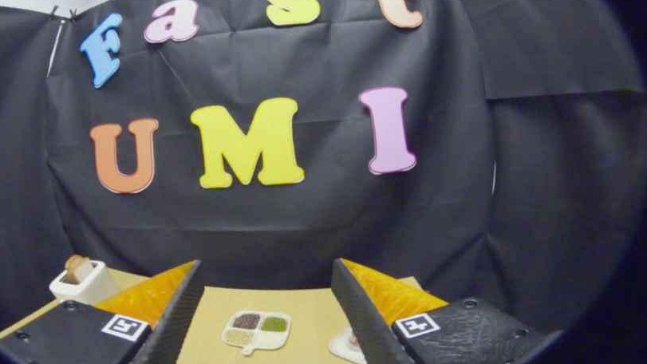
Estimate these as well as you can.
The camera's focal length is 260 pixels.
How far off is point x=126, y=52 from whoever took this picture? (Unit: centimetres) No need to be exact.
66cm.
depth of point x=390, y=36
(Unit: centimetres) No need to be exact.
76cm.
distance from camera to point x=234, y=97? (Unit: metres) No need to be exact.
0.75m.
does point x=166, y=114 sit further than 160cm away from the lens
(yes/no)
No.
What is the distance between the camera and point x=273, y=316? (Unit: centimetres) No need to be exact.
58cm.
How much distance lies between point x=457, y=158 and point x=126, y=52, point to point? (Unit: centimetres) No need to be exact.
135cm.
